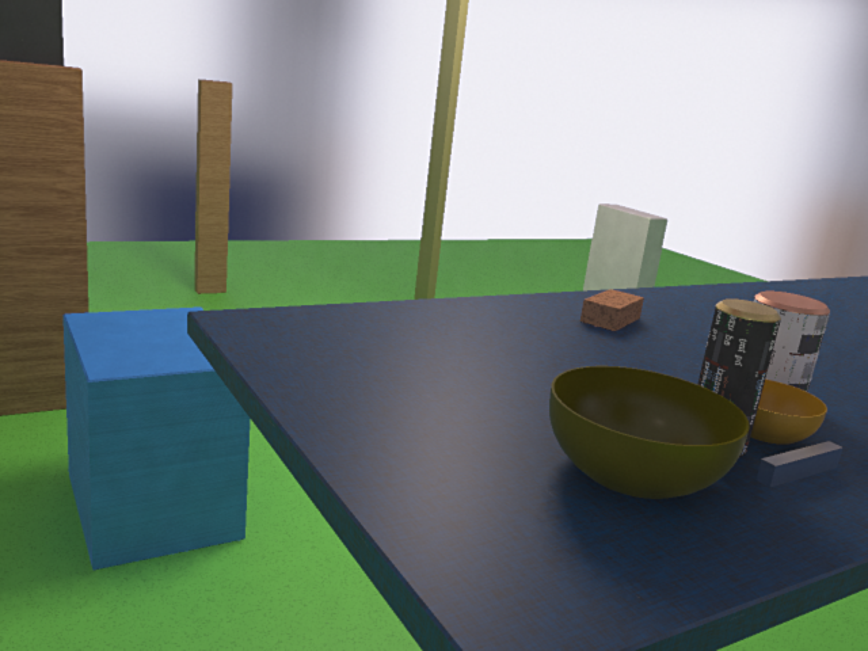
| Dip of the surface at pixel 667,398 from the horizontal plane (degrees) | 80 |
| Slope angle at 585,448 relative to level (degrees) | 76 |
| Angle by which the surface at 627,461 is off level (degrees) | 79 |
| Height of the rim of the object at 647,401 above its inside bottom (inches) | 2.3 |
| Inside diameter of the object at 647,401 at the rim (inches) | 5.9 |
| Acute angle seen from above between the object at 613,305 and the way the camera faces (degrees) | 33 |
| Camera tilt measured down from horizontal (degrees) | 18 |
